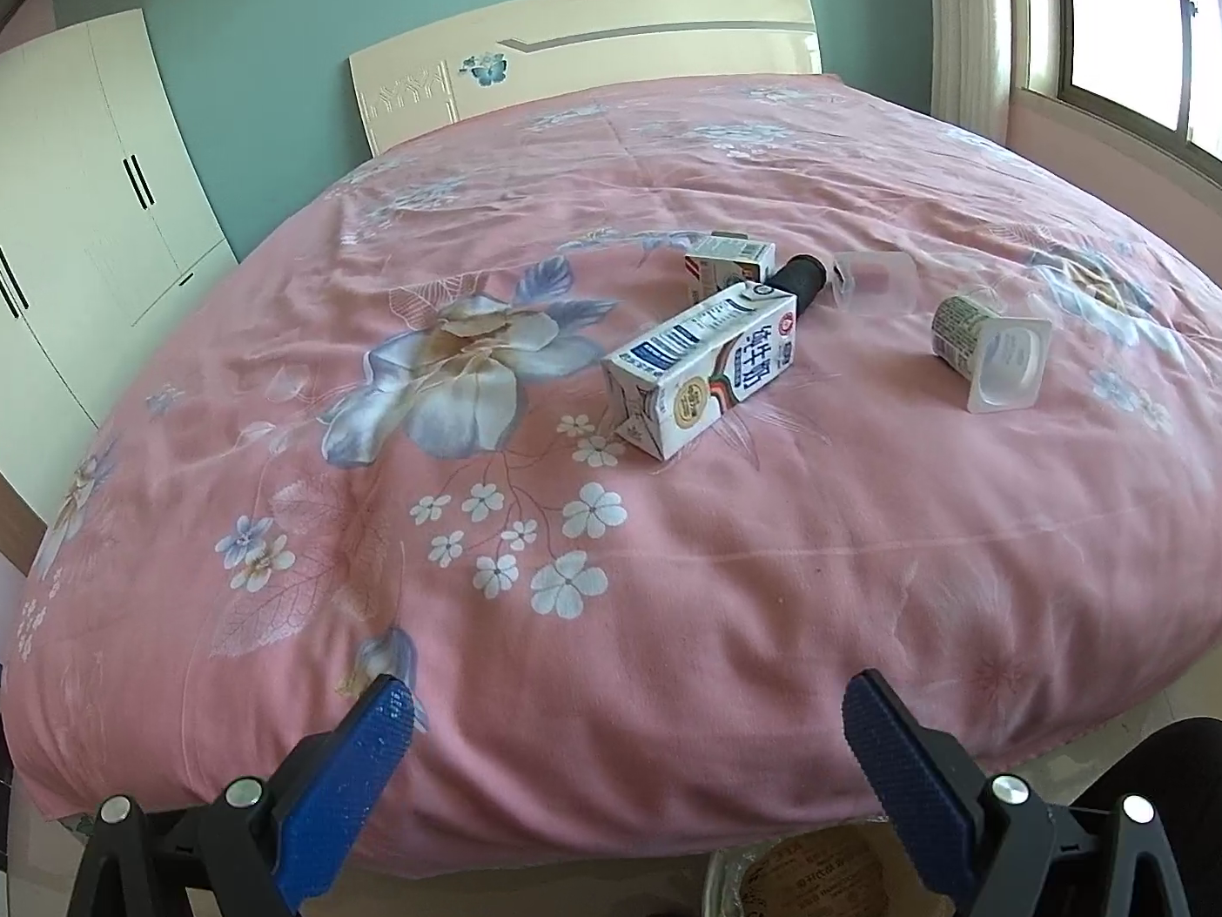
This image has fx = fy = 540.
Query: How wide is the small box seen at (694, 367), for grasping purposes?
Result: roughly 2.2 inches
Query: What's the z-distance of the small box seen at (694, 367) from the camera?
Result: roughly 9.4 inches
